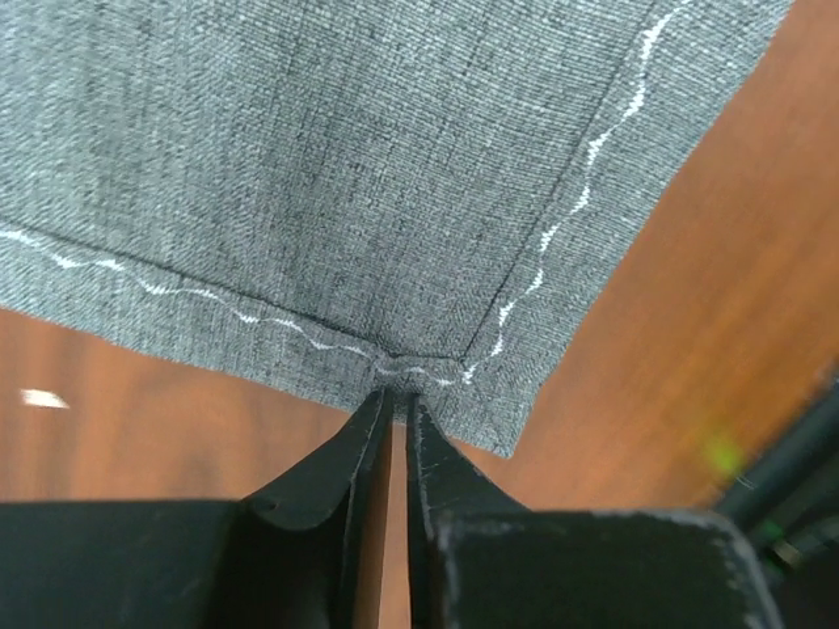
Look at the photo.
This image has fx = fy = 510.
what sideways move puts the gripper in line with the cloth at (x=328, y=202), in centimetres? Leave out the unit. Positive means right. -1.5
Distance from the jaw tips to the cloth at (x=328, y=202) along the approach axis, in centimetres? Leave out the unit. 1.9
